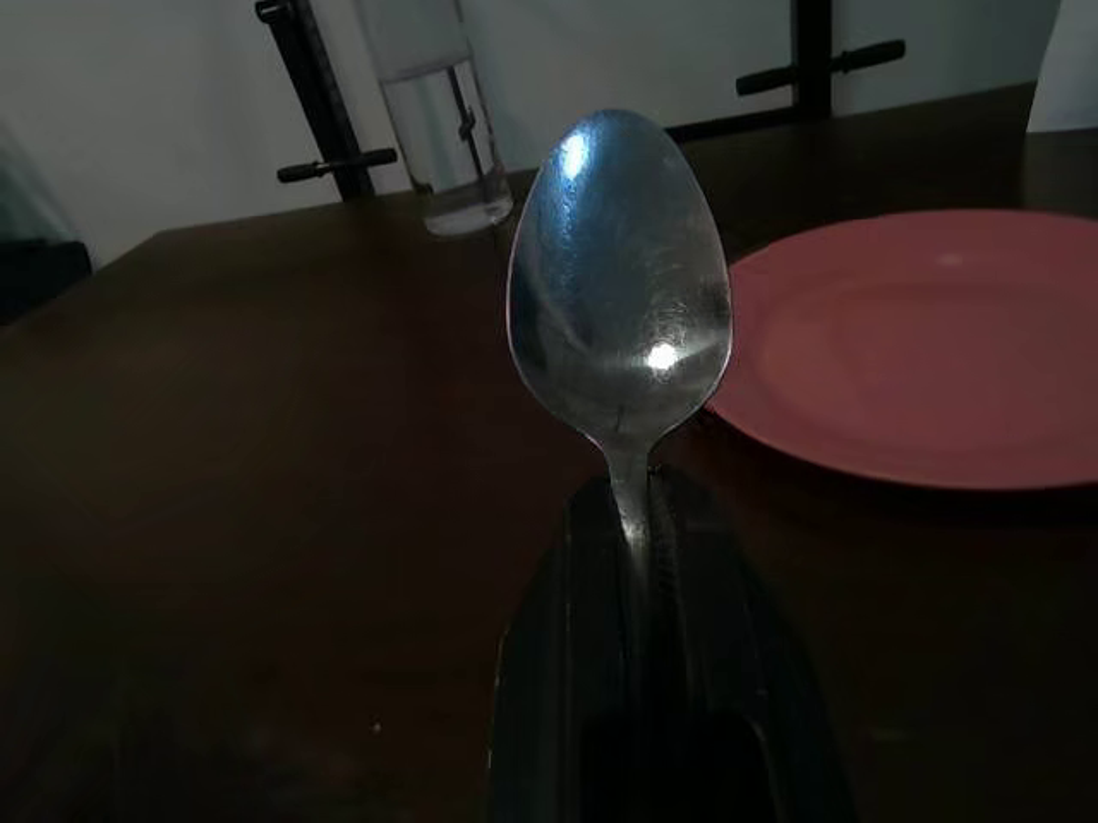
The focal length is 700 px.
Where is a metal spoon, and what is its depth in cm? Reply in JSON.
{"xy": [620, 282], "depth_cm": 12.0}
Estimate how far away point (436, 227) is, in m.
0.545
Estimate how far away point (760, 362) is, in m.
0.285
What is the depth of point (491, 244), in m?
0.526
